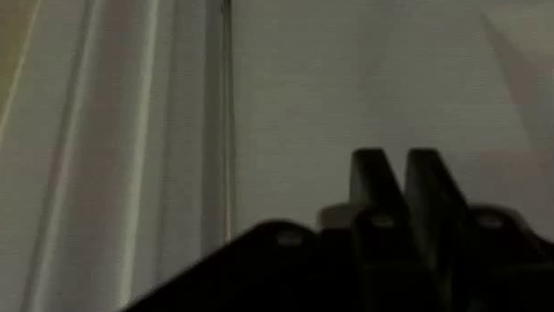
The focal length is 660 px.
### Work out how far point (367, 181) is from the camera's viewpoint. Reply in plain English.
Roughly 148 millimeters from the viewpoint.

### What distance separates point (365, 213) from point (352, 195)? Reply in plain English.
Straight line: 26 millimeters.

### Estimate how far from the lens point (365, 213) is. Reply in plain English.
131 millimeters from the camera.

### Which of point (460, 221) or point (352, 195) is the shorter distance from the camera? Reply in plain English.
The closer one is point (460, 221).

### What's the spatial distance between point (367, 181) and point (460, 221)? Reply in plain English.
Just about 25 millimeters.

